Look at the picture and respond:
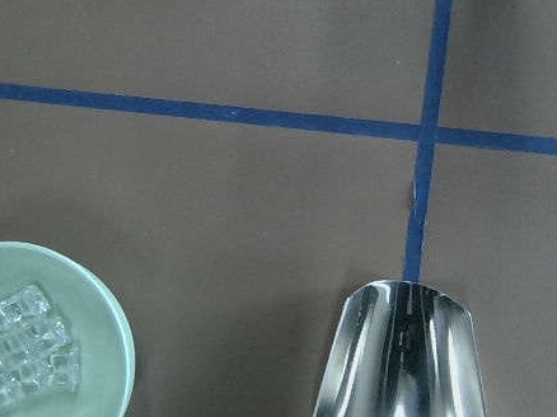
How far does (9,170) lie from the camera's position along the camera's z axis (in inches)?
14.93

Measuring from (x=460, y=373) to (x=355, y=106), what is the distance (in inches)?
6.58

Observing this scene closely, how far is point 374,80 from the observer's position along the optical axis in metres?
0.356

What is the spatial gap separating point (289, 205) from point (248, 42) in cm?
10.4

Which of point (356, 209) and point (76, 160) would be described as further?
point (76, 160)

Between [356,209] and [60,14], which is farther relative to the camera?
[60,14]

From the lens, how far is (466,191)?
0.345 metres

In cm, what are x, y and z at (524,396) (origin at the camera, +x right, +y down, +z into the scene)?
(14.3, 10.9, 33.3)

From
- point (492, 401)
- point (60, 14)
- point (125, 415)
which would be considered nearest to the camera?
point (492, 401)

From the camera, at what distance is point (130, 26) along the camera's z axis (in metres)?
0.377

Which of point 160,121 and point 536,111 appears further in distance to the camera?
point 160,121

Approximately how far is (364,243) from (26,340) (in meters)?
0.212

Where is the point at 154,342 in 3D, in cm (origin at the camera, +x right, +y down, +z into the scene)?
(-7.6, 8.2, 36.1)

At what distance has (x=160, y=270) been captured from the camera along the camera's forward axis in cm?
36.4

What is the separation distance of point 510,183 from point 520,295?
0.066 m

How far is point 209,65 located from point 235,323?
0.160 m

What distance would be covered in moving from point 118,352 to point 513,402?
23.5 centimetres

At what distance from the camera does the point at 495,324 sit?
33.8cm

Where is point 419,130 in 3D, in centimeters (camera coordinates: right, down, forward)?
(8.4, -4.7, 35.1)

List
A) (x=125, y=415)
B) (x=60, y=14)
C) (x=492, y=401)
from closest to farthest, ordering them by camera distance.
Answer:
1. (x=492, y=401)
2. (x=125, y=415)
3. (x=60, y=14)

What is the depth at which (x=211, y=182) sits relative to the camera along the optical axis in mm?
364

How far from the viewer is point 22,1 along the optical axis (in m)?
0.386

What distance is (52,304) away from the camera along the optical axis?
358 millimetres
